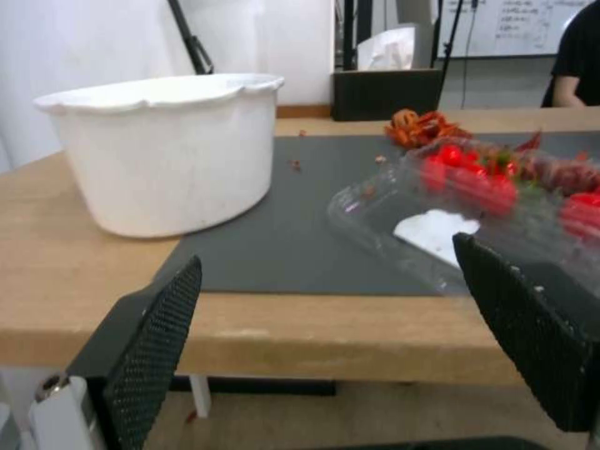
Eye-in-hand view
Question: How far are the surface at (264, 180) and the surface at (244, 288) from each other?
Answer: Best guess: 12.1 centimetres.

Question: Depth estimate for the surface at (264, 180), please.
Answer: I'd say 31.2 centimetres.

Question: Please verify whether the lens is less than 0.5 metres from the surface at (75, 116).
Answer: Yes.

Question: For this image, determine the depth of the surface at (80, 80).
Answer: Estimated at 79.5 centimetres.

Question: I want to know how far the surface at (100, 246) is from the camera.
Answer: Maybe 27.4 centimetres.

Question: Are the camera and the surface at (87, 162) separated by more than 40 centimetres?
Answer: No.

